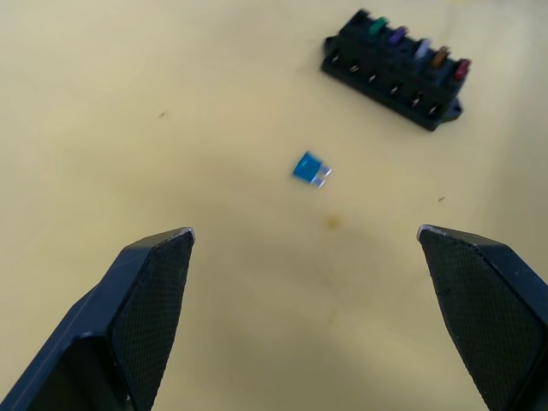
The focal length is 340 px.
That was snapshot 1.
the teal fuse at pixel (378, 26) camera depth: 22.9 centimeters.
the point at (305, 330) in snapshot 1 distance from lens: 13.1 centimeters.
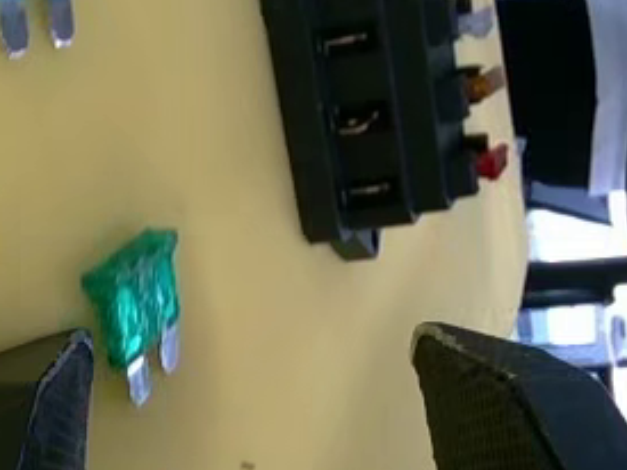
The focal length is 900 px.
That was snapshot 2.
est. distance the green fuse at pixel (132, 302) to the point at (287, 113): 8.2 centimeters.
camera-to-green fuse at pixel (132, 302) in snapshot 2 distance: 11.0 centimeters.
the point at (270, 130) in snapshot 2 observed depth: 17.7 centimeters.
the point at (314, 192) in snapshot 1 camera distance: 19.0 centimeters.
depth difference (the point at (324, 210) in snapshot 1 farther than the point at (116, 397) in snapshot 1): 11.9 centimeters.
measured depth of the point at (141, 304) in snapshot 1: 6.7 centimeters.
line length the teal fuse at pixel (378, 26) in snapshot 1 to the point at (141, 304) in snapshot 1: 23.5 centimeters.
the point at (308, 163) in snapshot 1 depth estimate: 19.8 centimeters.
